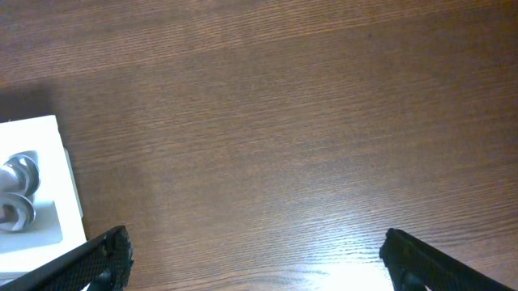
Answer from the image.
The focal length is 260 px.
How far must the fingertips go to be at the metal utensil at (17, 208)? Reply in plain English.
The gap between the jaw tips and the metal utensil at (17, 208) is about 10.9 inches.

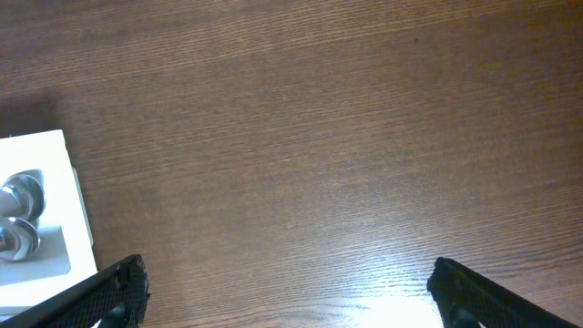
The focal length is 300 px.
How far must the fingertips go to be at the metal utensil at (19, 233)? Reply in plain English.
The gap between the jaw tips and the metal utensil at (19, 233) is about 10.9 inches.

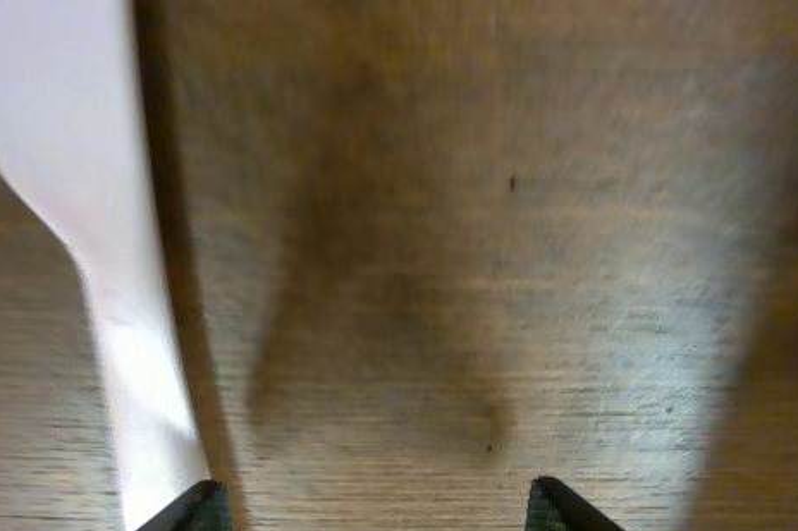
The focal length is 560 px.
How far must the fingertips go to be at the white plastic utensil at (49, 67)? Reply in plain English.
The gap between the jaw tips and the white plastic utensil at (49, 67) is about 3.2 inches.

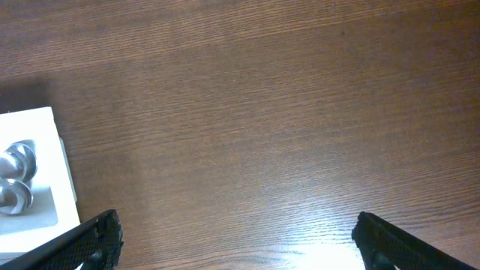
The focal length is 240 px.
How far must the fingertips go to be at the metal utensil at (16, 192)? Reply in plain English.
The gap between the jaw tips and the metal utensil at (16, 192) is about 10.9 inches.

